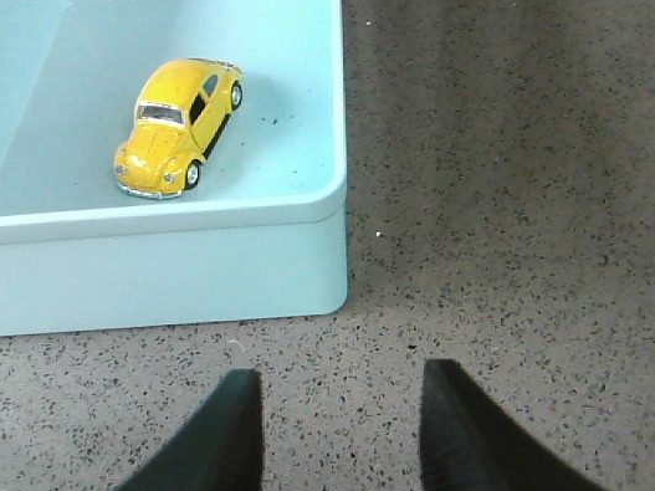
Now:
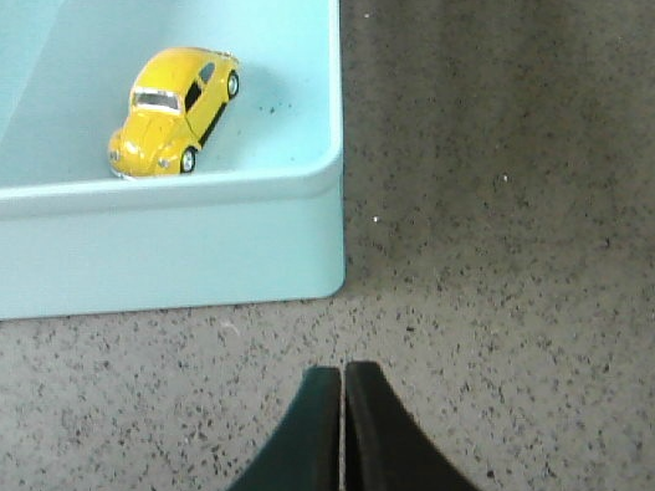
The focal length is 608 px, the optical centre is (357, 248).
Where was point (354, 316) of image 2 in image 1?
[357, 333]
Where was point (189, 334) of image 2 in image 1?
[196, 351]
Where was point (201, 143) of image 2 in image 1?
[206, 155]
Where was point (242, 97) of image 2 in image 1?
[246, 107]
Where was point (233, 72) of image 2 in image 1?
[236, 83]
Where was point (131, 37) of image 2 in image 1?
[132, 45]
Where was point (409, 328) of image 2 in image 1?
[411, 346]
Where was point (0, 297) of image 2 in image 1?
[11, 317]
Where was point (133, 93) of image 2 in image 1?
[138, 106]
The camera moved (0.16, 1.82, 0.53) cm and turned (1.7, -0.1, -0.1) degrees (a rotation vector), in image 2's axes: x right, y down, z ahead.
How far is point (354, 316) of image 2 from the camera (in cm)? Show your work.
Same point in image 1: (357, 333)
Lens distortion: small
Without the rotation = (357, 333) rotated by (-1.7, 0.1, 0.1) degrees = (358, 351)
Disparity in y = 351 - 316 = 35 px
Pixels from centre = 351 - 248 = 103 px
Depth = (focal length * move down - pixels from centre * move ahead) / disparity = (608 * 1.82 - 103 * 0.53) / 35 = (1106.56 - 54.59) / 35 = 1051.97 / 35 = 30.1 cm
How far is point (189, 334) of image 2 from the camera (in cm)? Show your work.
Same point in image 1: (196, 351)
Lens distortion: small
Without the rotation = (196, 351) rotated by (-1.7, 0.1, 0.1) degrees = (196, 369)
Disparity in y = 369 - 334 = 35 px
Pixels from centre = 369 - 248 = 121 px
Depth = (focal length * move down - pixels from centre * move ahead) / disparity = (608 * 1.82 - 121 * 0.53) / 35 = (1106.56 - 64.13) / 35 = 1042.43 / 35 = 29.8 cm
